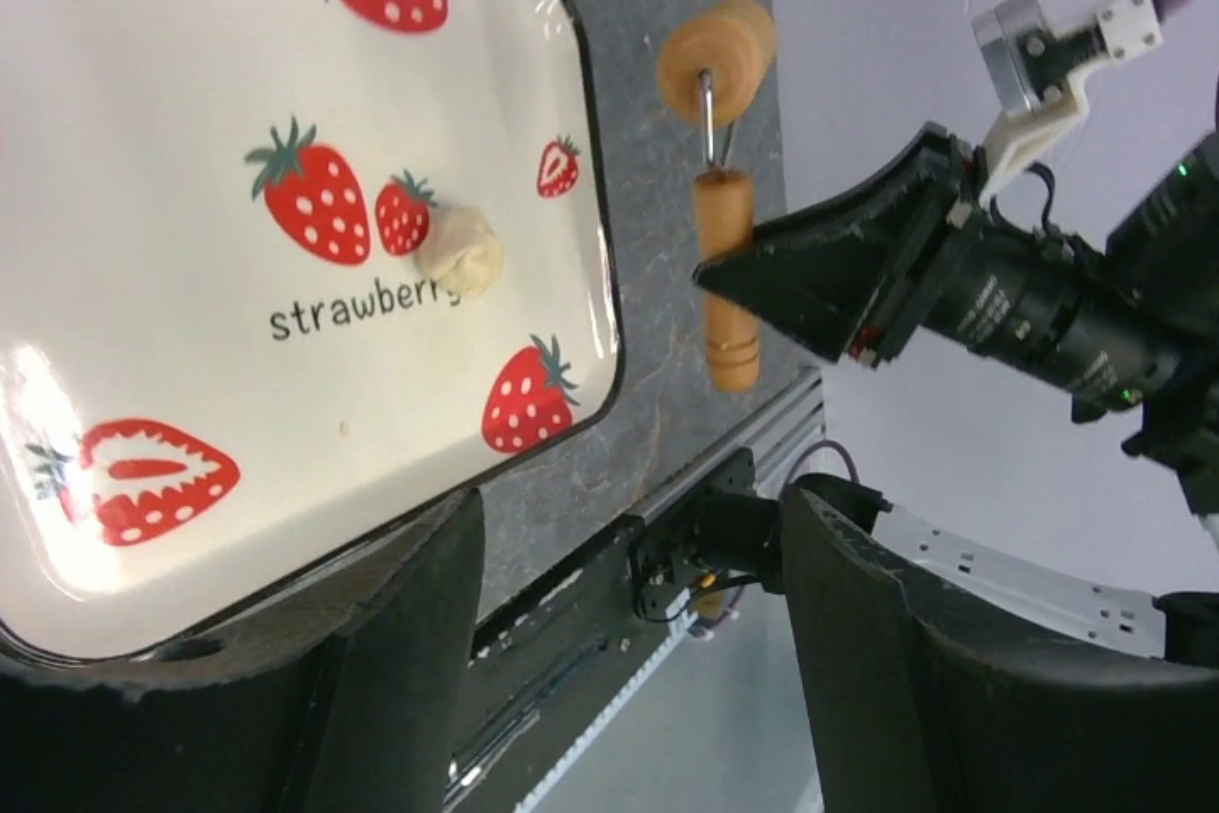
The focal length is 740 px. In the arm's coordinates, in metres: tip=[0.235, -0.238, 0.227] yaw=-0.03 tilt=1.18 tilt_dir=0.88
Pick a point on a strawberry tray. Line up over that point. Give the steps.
Strawberry tray: at (210, 390)
Going straight down, the gripper lands at: (151, 438)
Gap right in the image ≈ 0.022 m
Gap up in the image ≈ 0.017 m
Image right, in the arm's axes = (cos(yaw), sin(yaw)) = (cos(-0.03), sin(-0.03)) = (1.000, -0.030)
Image up, in the arm's axes = (-sin(yaw), cos(yaw)) = (0.030, 1.000)
Move = gap right * image right + gap up * image up = 0.022 * (1.000, -0.030) + 0.017 * (0.030, 1.000) = (0.023, 0.016) m
Goal = tip + move = (0.235, -0.238) + (0.023, 0.016) = (0.258, -0.222) m
Distance to move = sqrt(0.023^2 + 0.016^2) = 0.028 m
Lined up before the move (within 0.02 m)? 0.028 >= 0.02, so no
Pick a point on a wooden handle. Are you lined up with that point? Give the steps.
Wooden handle: at (723, 43)
Going straight down, the gripper lands at: (151, 438)
Gap right in the image ≈ 0.144 m
Gap up in the image ≈ 0.153 m
Image right, in the arm's axes = (cos(yaw), sin(yaw)) = (cos(-0.03), sin(-0.03)) = (1.000, -0.030)
Image up, in the arm's axes = (-sin(yaw), cos(yaw)) = (0.030, 1.000)
Move = gap right * image right + gap up * image up = 0.144 * (1.000, -0.030) + 0.153 * (0.030, 1.000) = (0.149, 0.149) m
Goal = tip + move = (0.235, -0.238) + (0.149, 0.149) = (0.384, -0.089) m
Distance to move = sqrt(0.149^2 + 0.149^2) = 0.211 m
Lined up (within 0.02 m)? 0.211 >= 0.02, so no
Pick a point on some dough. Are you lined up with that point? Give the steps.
Dough: at (459, 253)
Going straight down, the gripper lands at: (151, 438)
Gap right in the image ≈ 0.123 m
Gap up in the image ≈ 0.080 m
Image right, in the arm's axes = (cos(yaw), sin(yaw)) = (cos(-0.03), sin(-0.03)) = (1.000, -0.030)
Image up, in the arm's axes = (-sin(yaw), cos(yaw)) = (0.030, 1.000)
Move = gap right * image right + gap up * image up = 0.123 * (1.000, -0.030) + 0.080 * (0.030, 1.000) = (0.125, 0.076) m
Goal = tip + move = (0.235, -0.238) + (0.125, 0.076) = (0.360, -0.162) m
Distance to move = sqrt(0.125^2 + 0.076^2) = 0.146 m
Lined up (within 0.02 m)? 0.146 >= 0.02, so no
